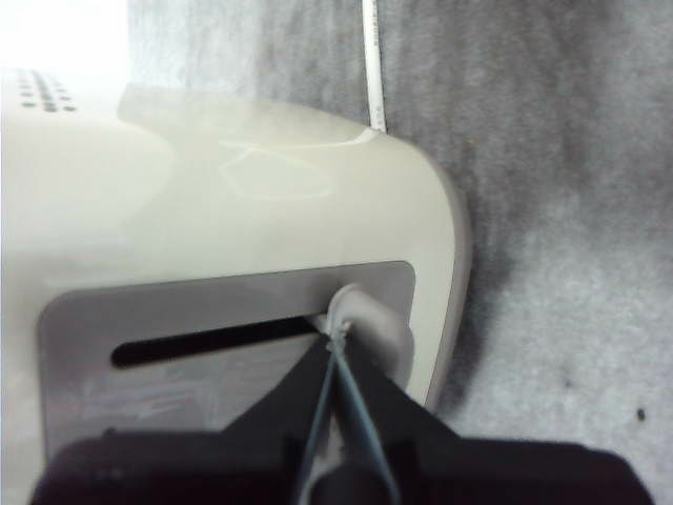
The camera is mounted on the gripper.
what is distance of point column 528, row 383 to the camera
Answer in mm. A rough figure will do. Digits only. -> 167
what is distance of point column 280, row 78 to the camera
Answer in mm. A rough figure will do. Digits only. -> 285
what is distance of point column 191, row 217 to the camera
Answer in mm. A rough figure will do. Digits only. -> 117
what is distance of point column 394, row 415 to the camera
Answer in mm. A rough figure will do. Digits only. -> 87
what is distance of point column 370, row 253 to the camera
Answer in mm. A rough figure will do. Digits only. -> 145
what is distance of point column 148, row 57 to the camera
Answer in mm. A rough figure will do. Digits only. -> 524
